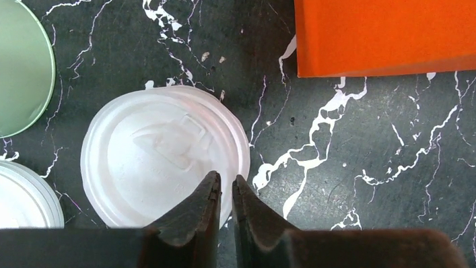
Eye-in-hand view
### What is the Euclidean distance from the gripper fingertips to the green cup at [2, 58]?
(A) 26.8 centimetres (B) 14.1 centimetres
B

